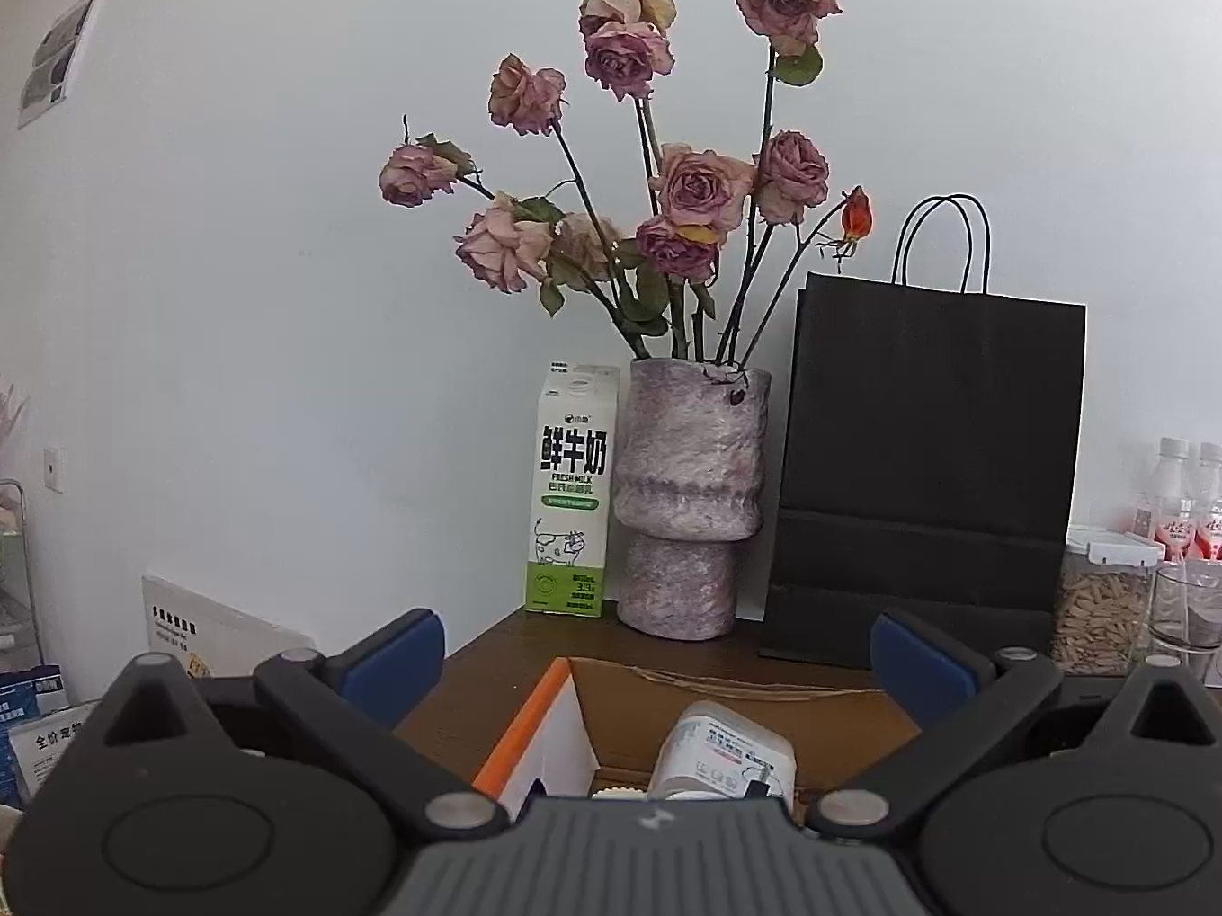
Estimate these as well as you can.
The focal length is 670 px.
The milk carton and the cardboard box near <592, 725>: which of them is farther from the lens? the milk carton
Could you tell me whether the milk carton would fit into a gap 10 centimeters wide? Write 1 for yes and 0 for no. 1
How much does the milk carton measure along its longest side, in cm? 23 centimeters
